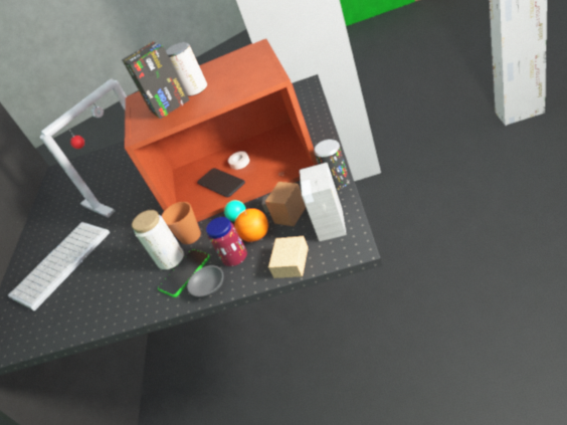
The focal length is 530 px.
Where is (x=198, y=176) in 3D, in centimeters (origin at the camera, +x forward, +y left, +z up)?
(162.8, 26.1, 11.1)

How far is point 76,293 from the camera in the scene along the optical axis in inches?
56.00

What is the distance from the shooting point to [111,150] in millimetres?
1962

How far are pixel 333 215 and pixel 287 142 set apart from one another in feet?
1.49

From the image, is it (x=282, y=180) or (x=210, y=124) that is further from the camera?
(x=210, y=124)

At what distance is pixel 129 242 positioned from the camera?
4.975ft

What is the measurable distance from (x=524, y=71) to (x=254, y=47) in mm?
1606

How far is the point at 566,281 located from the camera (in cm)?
197.8

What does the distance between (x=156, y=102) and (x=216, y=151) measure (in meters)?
0.39

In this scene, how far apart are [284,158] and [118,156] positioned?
27.42 inches

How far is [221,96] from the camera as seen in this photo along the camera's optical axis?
1.34 metres

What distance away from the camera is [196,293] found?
1.27 m

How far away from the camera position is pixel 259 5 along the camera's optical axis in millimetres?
2133

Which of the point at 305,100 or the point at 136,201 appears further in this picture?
the point at 305,100

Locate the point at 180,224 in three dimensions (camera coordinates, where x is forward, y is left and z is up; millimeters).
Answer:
(1368, 266, -31)

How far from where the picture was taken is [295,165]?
151.6 centimetres

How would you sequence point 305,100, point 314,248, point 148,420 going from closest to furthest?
point 314,248 → point 305,100 → point 148,420
